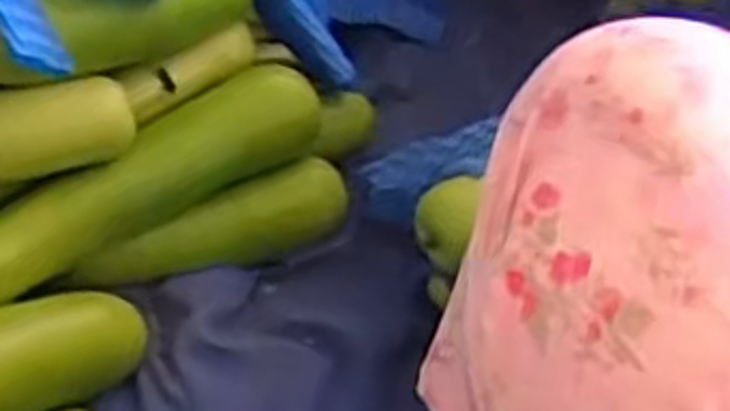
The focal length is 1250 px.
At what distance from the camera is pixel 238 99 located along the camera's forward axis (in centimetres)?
82.8

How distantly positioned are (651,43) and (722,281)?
9.9 centimetres

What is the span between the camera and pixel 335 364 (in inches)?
32.03

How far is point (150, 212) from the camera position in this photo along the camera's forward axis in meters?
0.808

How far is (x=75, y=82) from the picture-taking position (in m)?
0.743

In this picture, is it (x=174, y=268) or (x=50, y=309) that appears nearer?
(x=50, y=309)

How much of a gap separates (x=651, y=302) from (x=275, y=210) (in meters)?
0.408

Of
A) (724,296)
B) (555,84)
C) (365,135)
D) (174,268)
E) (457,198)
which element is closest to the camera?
(724,296)

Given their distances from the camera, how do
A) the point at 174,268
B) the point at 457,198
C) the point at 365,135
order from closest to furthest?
the point at 457,198 → the point at 174,268 → the point at 365,135

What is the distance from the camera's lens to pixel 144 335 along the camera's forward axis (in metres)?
0.794

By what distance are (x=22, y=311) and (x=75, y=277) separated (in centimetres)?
7.2

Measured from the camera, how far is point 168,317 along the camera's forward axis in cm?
81.3

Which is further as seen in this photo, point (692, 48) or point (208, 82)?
point (208, 82)

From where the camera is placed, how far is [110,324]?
2.535 ft

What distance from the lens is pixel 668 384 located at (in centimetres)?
45.6

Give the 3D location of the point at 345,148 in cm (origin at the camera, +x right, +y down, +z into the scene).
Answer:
(-1.4, -4.0, 89.3)

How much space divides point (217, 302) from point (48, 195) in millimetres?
134

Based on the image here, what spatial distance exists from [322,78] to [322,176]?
76 millimetres

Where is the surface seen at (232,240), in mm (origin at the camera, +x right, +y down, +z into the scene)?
(-88, 24, 827)

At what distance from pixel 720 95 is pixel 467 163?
311 mm

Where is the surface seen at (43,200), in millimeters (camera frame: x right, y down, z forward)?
(-199, -3, 758)

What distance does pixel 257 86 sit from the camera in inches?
32.94
